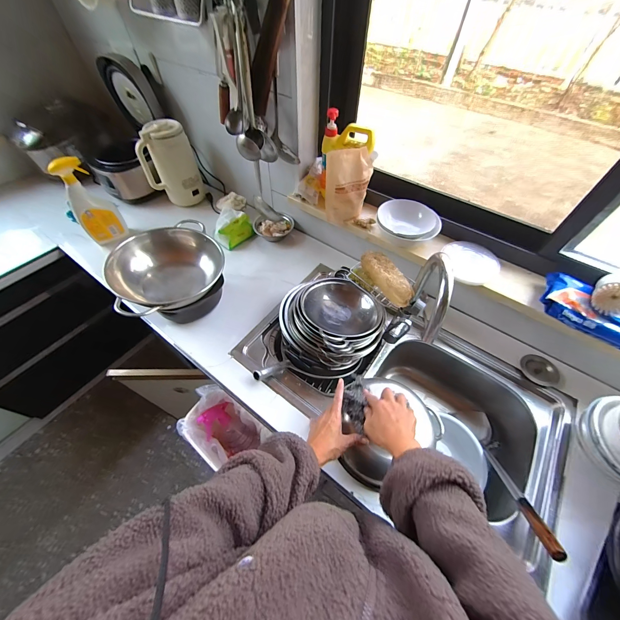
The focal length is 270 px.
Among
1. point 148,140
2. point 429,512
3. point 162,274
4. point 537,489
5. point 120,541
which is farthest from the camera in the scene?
point 148,140

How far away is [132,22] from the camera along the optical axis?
89.1 cm

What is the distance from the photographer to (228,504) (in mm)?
324

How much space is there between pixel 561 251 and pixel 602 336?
221 mm

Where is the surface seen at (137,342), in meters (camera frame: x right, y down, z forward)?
(-0.998, 0.187, 1.568)

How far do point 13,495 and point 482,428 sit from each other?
73.62 inches

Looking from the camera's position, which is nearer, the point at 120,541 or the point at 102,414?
the point at 120,541

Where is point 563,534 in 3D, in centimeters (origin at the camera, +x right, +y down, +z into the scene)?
(48.8, 43.1, 52.1)

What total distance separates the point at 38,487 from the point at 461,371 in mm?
1812

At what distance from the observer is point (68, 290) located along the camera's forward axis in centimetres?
112.8

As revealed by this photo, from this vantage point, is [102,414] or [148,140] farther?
[102,414]

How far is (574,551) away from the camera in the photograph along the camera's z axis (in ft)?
1.63

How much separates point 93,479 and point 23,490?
27.2 centimetres

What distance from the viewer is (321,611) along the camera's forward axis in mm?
224

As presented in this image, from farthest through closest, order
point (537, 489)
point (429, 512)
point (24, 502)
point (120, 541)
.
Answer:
point (24, 502) > point (537, 489) > point (429, 512) > point (120, 541)

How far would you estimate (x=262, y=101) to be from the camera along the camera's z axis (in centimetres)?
68.4

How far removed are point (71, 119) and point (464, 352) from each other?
1677 mm

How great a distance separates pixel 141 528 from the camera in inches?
10.37

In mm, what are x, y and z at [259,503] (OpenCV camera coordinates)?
(-68, 258, 362)

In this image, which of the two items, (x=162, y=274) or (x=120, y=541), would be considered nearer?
(x=120, y=541)

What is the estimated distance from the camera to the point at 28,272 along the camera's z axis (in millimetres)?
963

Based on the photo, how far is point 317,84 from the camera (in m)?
0.75

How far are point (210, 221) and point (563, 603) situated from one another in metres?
1.46
